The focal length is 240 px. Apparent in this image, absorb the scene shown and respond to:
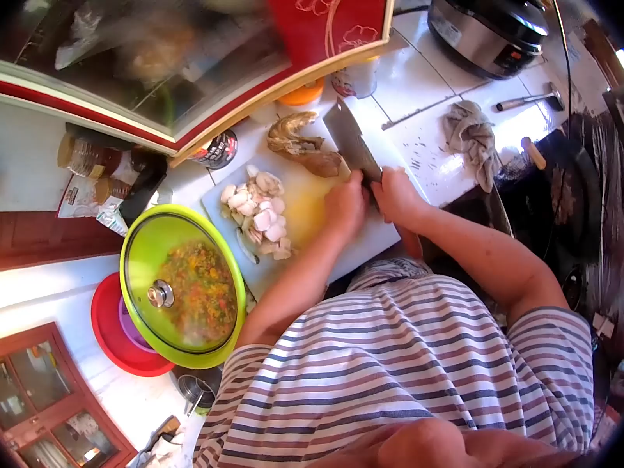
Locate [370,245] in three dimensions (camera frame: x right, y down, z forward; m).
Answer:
(0.116, 0.023, 0.469)

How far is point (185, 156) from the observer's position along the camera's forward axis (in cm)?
36.6

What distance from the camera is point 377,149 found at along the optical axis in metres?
0.46

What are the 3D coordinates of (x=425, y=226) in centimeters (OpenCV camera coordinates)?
(16.2, -1.0, 31.4)

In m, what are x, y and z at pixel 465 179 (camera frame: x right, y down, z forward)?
(0.336, -0.120, 0.437)

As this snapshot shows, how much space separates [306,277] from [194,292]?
0.29 m

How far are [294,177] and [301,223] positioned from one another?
9.7cm

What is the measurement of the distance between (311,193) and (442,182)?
0.920ft

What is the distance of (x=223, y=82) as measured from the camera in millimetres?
310

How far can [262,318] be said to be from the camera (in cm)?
32.3

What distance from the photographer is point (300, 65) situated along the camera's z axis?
339 millimetres

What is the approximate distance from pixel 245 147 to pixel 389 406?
0.52 meters

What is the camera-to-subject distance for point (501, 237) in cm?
23.7

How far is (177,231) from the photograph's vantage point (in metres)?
0.53

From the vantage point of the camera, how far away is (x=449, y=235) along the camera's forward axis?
0.957 feet

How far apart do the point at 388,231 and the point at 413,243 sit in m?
0.10

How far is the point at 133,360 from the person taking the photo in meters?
1.14

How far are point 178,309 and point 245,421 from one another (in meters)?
0.43
